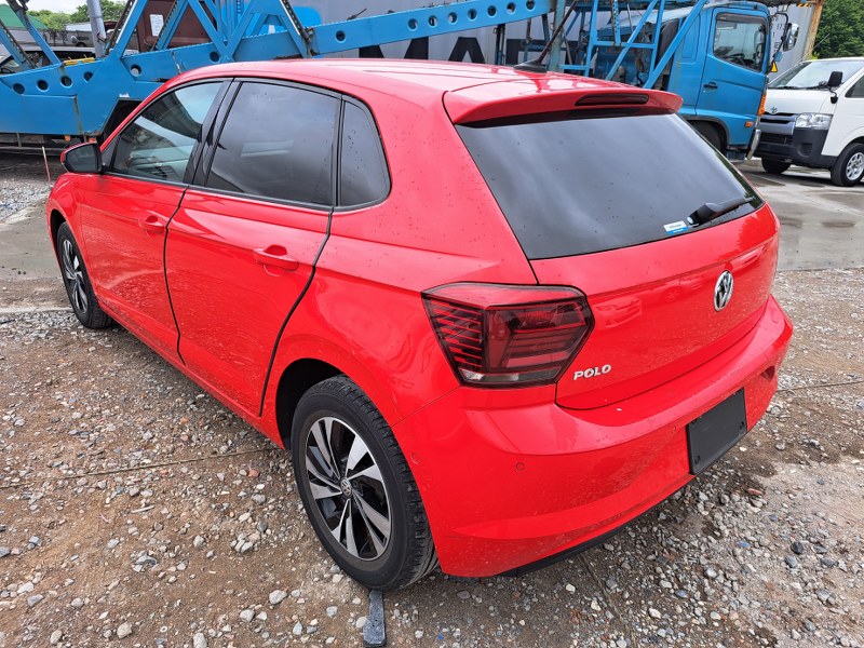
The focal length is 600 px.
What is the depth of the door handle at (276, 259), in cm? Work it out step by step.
Edges: (253, 252), (299, 262)
Physical size ≈ 12.9 cm
Size in the image = √((299 − 253)² + (262 − 252)²) = 47 px
Depth = focal length × physical size / size in the image = 600 × 12.9 / 47 = 164.7 cm
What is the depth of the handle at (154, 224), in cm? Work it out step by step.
Edges: (138, 223), (166, 223)
Physical size ≈ 10.6 cm
Size in the image = 166 − 138 = 28 px
Depth = focal length × physical size / size in the image = 600 × 10.6 / 28 = 227.1 cm
